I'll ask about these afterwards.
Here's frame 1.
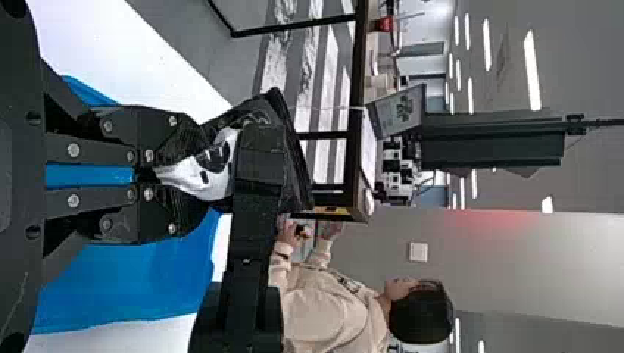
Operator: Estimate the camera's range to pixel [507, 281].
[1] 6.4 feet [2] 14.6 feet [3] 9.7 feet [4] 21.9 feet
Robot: 1
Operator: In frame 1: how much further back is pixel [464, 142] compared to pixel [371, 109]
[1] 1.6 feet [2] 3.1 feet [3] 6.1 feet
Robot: 1
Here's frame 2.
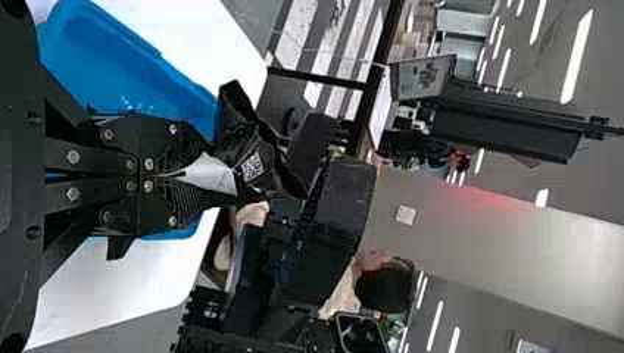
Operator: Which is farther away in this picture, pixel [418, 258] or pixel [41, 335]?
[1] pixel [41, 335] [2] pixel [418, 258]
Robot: 2
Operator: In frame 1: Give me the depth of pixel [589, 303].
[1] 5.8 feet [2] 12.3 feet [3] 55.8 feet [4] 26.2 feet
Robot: 1
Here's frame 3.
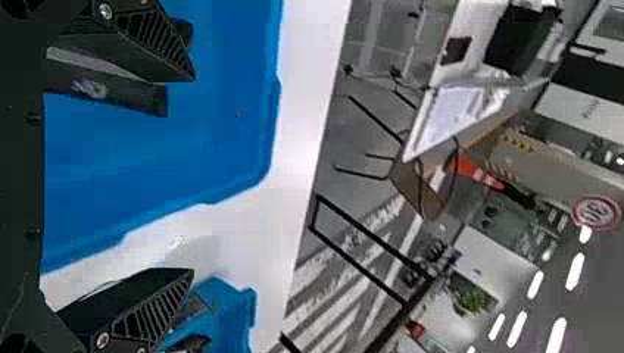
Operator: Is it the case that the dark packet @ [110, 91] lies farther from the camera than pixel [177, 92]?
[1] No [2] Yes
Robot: 1
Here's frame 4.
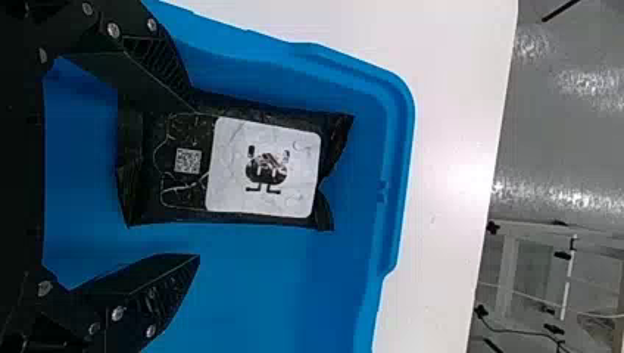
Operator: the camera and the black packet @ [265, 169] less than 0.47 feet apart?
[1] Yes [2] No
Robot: 2
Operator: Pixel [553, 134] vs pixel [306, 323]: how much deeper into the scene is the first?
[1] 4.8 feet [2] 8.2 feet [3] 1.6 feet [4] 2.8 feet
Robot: 1
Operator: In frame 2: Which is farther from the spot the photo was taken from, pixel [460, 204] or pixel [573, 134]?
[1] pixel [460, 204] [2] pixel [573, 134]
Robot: 1
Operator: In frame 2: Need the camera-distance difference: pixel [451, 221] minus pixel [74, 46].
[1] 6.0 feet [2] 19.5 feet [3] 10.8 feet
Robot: 1
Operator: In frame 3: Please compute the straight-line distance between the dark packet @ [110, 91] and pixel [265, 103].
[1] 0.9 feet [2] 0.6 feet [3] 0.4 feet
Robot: 3
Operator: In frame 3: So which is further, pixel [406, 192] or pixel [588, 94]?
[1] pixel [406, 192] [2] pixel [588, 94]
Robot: 2
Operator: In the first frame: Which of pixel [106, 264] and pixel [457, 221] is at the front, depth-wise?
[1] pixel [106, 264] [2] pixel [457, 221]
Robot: 1
